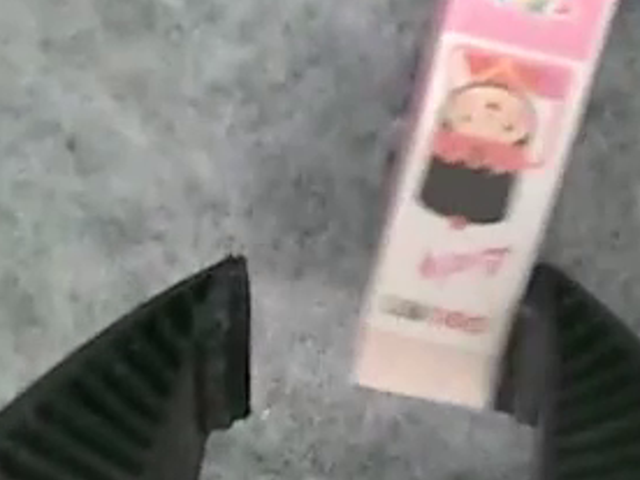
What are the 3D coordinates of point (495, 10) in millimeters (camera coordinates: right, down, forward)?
(18, -24, 105)

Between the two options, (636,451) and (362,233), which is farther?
(362,233)

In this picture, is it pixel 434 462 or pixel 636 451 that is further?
pixel 434 462

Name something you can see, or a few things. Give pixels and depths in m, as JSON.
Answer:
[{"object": "pink eraser", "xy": [497, 133], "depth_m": 0.112}]

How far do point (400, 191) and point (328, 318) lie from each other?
0.077 ft

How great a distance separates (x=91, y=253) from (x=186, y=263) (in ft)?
0.038

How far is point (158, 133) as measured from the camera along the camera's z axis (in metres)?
0.123

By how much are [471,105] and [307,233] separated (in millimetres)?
29

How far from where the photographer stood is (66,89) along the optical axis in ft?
0.396

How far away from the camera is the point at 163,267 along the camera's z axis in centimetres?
13.0

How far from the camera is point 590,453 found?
0.099 meters

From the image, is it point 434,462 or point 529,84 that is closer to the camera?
point 529,84

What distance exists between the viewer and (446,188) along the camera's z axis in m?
0.116

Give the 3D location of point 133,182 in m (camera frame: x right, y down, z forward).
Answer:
(-0.022, -0.007, 0.126)

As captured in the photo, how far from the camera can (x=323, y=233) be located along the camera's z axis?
5.06 inches

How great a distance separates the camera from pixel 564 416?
0.340 ft

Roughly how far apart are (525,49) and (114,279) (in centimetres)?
5.8

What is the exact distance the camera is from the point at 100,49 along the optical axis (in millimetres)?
119
